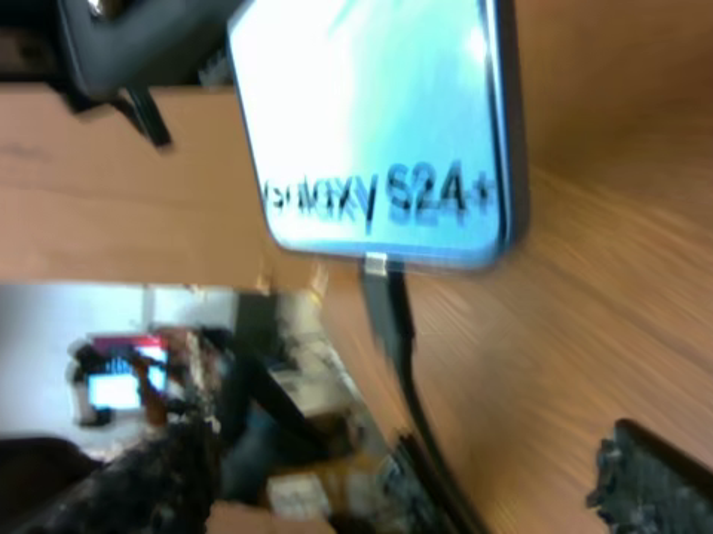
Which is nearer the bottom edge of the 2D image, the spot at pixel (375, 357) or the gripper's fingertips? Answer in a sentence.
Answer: The gripper's fingertips are closer to the bottom edge than the spot at pixel (375, 357).
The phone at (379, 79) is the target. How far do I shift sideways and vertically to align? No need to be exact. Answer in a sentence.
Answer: For the TCP to aim directly at the phone at (379, 79), the required in-plane correction is 1 centimeter left and 7 centimeters up.
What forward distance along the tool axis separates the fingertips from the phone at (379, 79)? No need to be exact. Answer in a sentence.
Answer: In the gripper's forward direction, the gap from the tips to the phone at (379, 79) measures 2 centimeters.
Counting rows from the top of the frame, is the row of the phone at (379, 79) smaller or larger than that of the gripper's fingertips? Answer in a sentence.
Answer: The row number is smaller for the phone at (379, 79).
